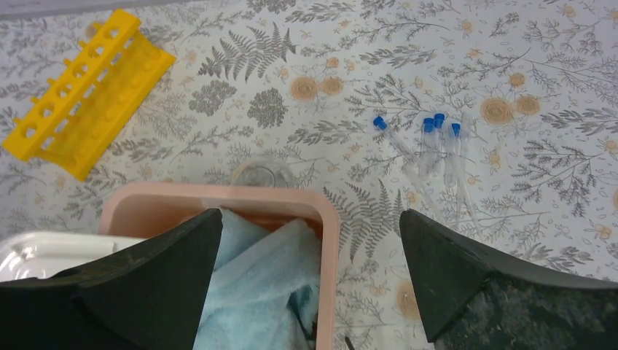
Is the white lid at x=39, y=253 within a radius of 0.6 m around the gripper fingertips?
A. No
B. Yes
B.
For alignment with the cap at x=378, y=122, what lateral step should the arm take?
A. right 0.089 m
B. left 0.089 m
A.
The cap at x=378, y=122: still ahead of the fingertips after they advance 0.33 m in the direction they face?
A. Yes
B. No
B.
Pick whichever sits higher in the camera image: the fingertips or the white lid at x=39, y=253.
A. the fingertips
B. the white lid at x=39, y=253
A.
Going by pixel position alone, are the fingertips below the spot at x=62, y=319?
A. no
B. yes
A.
